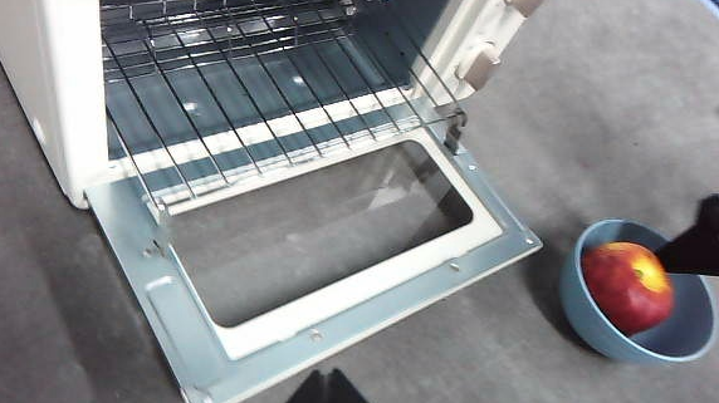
Give an estimate of the distance between the apple @ [626, 279] and the blue bowl @ [683, 338]. Round it.
=> 8 cm
In the real world, how wide is the apple? Round it.
=> 6 cm
What depth does the camera see the blue bowl at? Round it.
=> 44 cm
What's the depth of the apple in this frame? Round it.
=> 42 cm
